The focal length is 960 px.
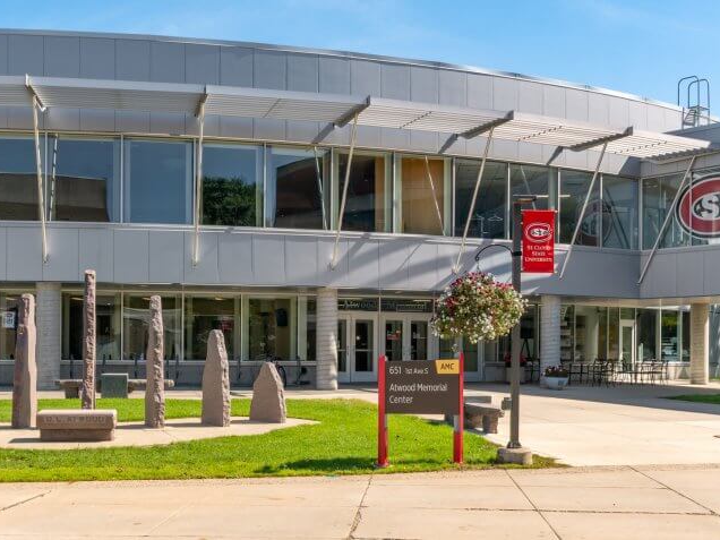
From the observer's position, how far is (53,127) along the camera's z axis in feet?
82.4

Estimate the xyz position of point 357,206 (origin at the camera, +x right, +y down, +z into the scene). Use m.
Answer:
(-0.08, -1.82, 27.66)

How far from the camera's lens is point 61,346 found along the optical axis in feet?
88.7

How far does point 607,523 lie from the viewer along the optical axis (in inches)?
362

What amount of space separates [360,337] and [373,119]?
8.20 m

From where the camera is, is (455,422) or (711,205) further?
(711,205)

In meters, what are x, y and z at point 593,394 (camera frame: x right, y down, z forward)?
(6.49, 3.46, 27.04)

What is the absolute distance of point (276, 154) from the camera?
2688 cm

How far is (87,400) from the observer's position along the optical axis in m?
15.9

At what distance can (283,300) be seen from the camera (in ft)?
94.5

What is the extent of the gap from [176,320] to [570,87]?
14.2m

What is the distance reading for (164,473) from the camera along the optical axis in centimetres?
1159

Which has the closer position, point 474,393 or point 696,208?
point 474,393

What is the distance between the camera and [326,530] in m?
8.71

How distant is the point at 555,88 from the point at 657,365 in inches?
433

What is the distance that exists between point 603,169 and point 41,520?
988 inches

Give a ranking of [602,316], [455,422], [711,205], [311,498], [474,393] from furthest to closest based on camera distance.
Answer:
[602,316] > [711,205] > [474,393] > [455,422] > [311,498]

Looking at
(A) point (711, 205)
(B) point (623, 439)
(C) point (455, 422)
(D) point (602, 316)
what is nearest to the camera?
(C) point (455, 422)

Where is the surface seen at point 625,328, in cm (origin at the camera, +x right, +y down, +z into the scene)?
(979, 217, 3597)

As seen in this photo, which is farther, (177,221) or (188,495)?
(177,221)

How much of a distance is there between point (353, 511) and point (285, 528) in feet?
3.29

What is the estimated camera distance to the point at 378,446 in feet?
41.3

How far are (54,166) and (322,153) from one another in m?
7.33
